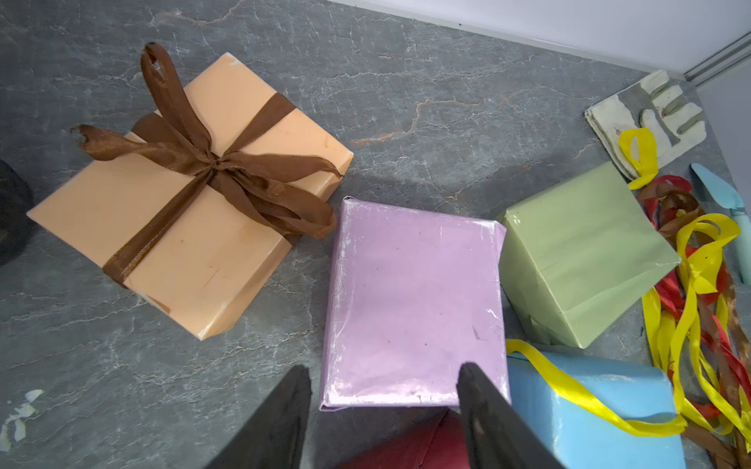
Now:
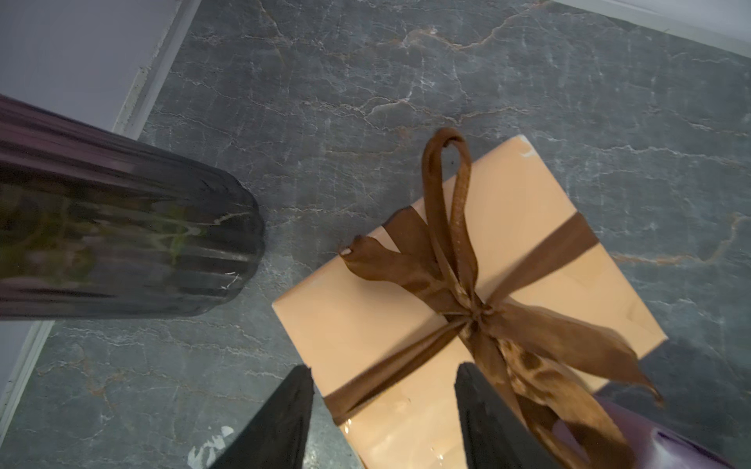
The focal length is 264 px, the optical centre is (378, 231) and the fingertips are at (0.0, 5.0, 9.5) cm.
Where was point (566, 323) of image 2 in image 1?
[284, 157]
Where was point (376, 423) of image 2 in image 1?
[157, 267]
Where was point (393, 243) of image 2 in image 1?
[140, 138]
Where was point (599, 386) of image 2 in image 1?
[319, 191]
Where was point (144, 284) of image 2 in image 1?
out of view
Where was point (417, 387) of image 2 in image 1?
[186, 230]
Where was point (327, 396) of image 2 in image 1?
[105, 265]
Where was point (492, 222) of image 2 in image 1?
[218, 110]
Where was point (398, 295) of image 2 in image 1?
[155, 172]
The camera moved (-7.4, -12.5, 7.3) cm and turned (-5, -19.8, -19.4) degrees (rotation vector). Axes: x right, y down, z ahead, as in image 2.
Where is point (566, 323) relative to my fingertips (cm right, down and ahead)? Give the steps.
In image 1: (284, 157)
Lens distortion: small
Without the rotation = (284, 157) rotated by (5, 19.8, 19.4) degrees = (409, 124)
Shift in y = 124 - 323 = -199 px
Pixels from centre = 124 - 231 = -107 px
Depth = (focal length * move down - pixels from centre * move ahead) / shift = (264 * (-12.5) - (-107) * 7.3) / (-199) = (-3300 - (-781.1)) / (-199) = -2518.9 / (-199) = 12.7 cm
Right of the camera ≈ 9.0 cm
Down from the camera ≈ 4.2 cm
Offset = (right, down, depth) - fingertips = (9.0, 4.2, 12.7) - (0.0, 5.0, 9.5) = (9.0, -0.8, 3.2) cm
Between the fingers? no
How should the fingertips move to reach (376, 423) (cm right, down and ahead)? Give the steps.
In image 1: (157, 267)
Lens distortion: small
Without the rotation = (157, 267) rotated by (5, 19.8, 19.4) degrees = (284, 192)
Shift in y = 192 - 423 = -231 px
Pixels from centre = 192 - 231 = -39 px
Depth = (focal length * move down - pixels from centre * move ahead) / shift = (264 * (-12.5) - (-39) * 7.3) / (-231) = (-3300 - (-284.7)) / (-231) = -3015.3 / (-231) = 13.1 cm
Right of the camera ≈ -0.1 cm
Down from the camera ≈ 8.9 cm
Offset = (right, down, depth) - fingertips = (-0.1, 8.9, 13.1) - (0.0, 5.0, 9.5) = (-0.1, 3.9, 3.6) cm
Between the fingers? no
